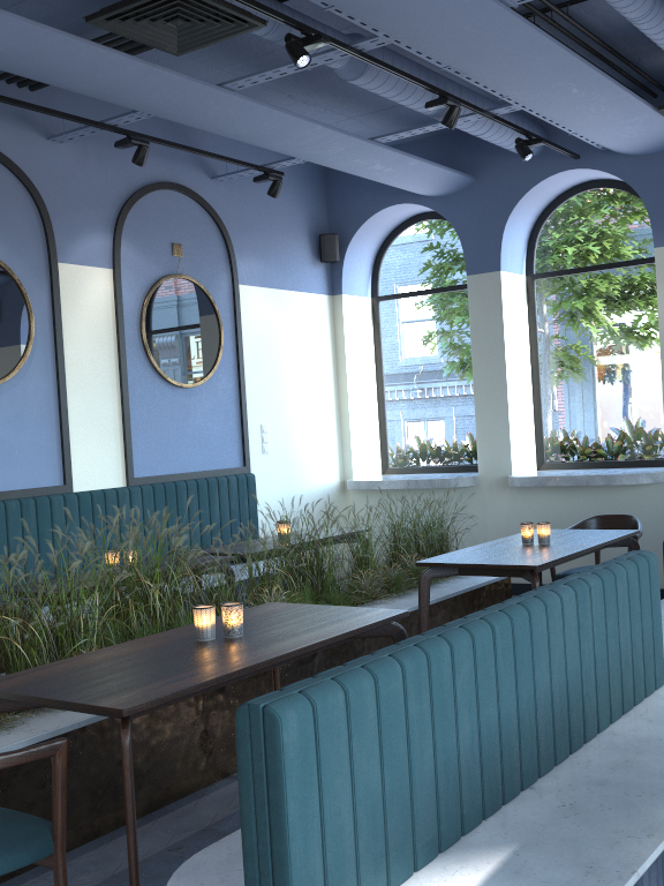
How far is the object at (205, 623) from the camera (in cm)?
361.4
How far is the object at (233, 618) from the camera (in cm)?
363.9
